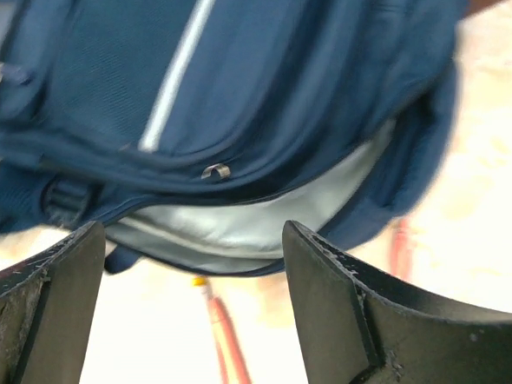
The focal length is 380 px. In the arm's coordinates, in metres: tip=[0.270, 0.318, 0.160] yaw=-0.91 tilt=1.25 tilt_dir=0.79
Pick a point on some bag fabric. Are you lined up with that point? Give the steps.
Bag fabric: at (189, 105)
Going straight down, the gripper lands at: (253, 263)
Gap right in the picture ~ -0.017 m
Gap up in the picture ~ 0.079 m
Picture right, in the arm's axes = (cos(yaw), sin(yaw)) = (cos(-0.91), sin(-0.91)) = (0.614, -0.790)
Picture up, in the arm's axes = (-sin(yaw), cos(yaw)) = (0.790, 0.614)
Move = gap right * picture right + gap up * picture up = -0.017 * (0.614, -0.790) + 0.079 * (0.790, 0.614) = (0.052, 0.062) m
New position = tip + move = (0.270, 0.318) + (0.052, 0.062) = (0.322, 0.380) m
Length of the move = sqrt(0.052**2 + 0.062**2) = 0.081 m
Lined up (within 0.02 m)? 0.081 >= 0.02, so no
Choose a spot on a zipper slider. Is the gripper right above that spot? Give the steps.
Zipper slider: at (3, 71)
Going straight down, the gripper lands at: (253, 263)
Gap right in the picture ~ -0.169 m
Gap up in the picture ~ 0.139 m
Picture right, in the arm's axes = (cos(yaw), sin(yaw)) = (cos(-0.91), sin(-0.91)) = (0.614, -0.790)
Picture up, in the arm's axes = (-sin(yaw), cos(yaw)) = (0.790, 0.614)
Move = gap right * picture right + gap up * picture up = -0.169 * (0.614, -0.790) + 0.139 * (0.790, 0.614) = (0.006, 0.219) m
New position = tip + move = (0.270, 0.318) + (0.006, 0.219) = (0.276, 0.537) m
Length of the move = sqrt(0.006**2 + 0.219**2) = 0.219 m
Lined up (within 0.02 m)? 0.219 >= 0.02, so no
